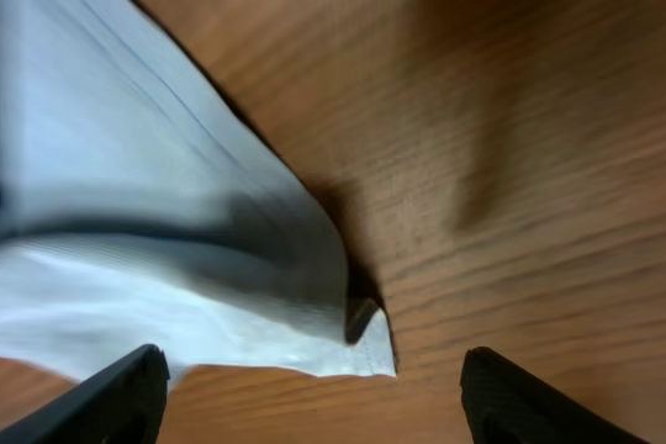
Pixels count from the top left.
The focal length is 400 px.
hand move to the cloth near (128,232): 0.062 m left, 0.012 m up, 0.047 m forward
